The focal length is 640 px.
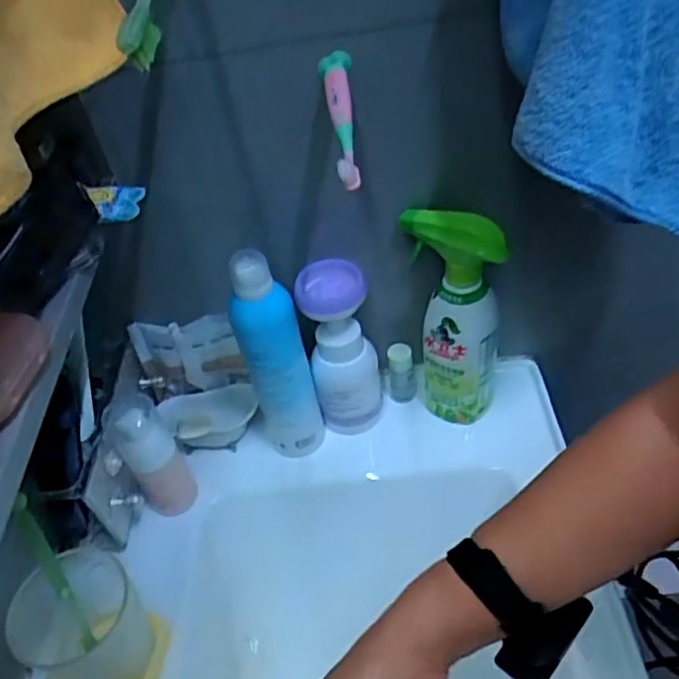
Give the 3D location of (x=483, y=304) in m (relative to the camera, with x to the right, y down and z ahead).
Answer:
(0.130, -0.032, 0.584)

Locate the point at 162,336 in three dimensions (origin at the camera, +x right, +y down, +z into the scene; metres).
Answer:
(-0.181, -0.004, 0.660)

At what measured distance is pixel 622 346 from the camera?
0.716 m

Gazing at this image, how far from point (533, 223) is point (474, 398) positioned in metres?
0.181

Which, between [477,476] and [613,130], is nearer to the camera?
[613,130]

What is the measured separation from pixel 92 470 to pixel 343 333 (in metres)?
0.261

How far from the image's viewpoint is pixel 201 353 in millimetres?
675

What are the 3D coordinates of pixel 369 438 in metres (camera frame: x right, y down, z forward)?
(0.031, 0.103, 0.671)

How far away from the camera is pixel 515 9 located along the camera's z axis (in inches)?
15.67

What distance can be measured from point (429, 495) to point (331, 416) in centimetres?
12.7

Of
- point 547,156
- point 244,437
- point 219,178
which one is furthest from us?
point 244,437

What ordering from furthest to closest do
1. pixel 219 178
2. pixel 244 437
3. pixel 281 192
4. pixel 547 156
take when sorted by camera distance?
pixel 244 437 → pixel 281 192 → pixel 219 178 → pixel 547 156

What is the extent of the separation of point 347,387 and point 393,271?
5.13 inches

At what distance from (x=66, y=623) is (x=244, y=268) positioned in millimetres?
306

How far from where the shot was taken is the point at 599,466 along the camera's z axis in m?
0.381

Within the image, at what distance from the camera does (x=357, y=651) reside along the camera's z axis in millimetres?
402

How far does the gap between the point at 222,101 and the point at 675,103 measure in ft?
1.063

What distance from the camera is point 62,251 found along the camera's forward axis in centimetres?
43.6

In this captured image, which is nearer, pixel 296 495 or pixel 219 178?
pixel 219 178

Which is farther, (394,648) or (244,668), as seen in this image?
(244,668)

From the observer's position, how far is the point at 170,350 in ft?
2.202

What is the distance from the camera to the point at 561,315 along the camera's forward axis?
69.1 cm

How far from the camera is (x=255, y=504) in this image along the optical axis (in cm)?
65.8
